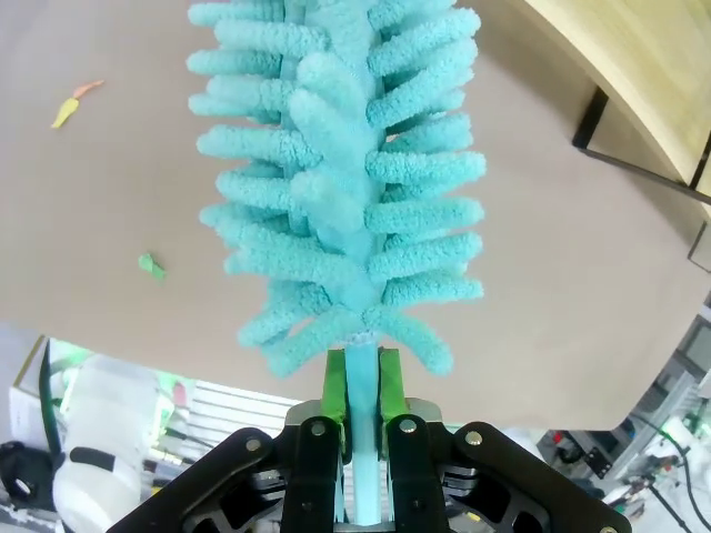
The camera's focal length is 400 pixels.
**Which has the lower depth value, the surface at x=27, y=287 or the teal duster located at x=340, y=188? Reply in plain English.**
Measured from the camera, the closer of the surface at x=27, y=287 and the teal duster located at x=340, y=188 is the teal duster located at x=340, y=188.

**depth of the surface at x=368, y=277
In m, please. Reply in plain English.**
The camera is separated from the surface at x=368, y=277 by 0.101 m.

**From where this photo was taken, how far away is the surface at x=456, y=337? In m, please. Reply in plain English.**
The estimated depth of the surface at x=456, y=337 from the camera is 0.477 m.

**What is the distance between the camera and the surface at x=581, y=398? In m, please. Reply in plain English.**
Seen from the camera, the surface at x=581, y=398 lies at a depth of 0.648 m.

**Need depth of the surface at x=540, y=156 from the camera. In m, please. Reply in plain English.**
The camera sees the surface at x=540, y=156 at a depth of 0.389 m.

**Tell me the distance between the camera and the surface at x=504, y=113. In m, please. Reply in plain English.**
Looking through the camera, the surface at x=504, y=113 is about 0.356 m away.

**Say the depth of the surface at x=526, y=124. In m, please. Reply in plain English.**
The surface at x=526, y=124 is at a depth of 0.367 m.

